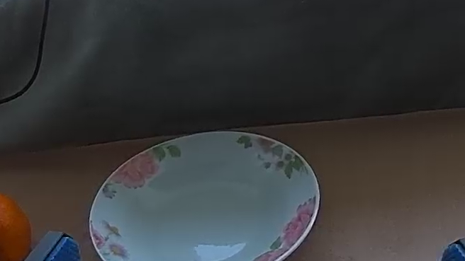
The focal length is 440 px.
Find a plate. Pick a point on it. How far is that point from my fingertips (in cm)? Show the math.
Where the fingertips would meet: pixel (261, 234), depth ≈ 12.9 cm
Plate: pixel (126, 178), depth ≈ 36.3 cm
Forward = object depth - fingertip depth = 36.3 - 12.9 = 23.4 cm
Right of the fingertips ≈ -11.4 cm
Down from the fingertips ≈ 1.9 cm
Total distance = √(forward² + right² + down²) = √(23.4² + (-11.4)² + 1.9²) = 26.1 cm
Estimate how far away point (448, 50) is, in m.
0.388
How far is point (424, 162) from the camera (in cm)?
37.3
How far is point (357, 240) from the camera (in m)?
0.311
